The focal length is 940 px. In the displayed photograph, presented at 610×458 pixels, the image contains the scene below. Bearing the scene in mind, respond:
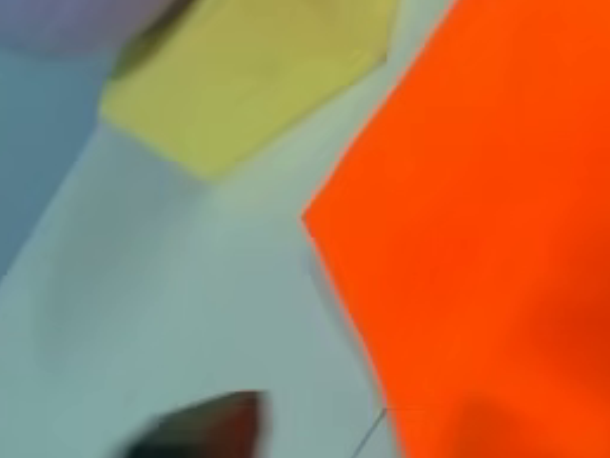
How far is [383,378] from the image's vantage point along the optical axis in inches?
7.70

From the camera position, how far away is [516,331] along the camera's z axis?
0.16m

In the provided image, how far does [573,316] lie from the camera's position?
0.15 meters

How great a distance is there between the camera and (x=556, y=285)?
0.525ft

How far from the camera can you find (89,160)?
1.754 feet

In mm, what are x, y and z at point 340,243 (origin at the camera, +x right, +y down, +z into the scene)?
(9, 4, 237)

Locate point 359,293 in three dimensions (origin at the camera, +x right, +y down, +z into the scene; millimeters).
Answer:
(13, 15, 221)

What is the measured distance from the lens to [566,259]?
0.16m

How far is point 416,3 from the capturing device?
30.0 centimetres

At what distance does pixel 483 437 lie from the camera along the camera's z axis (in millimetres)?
156

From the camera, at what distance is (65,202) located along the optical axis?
0.53 metres
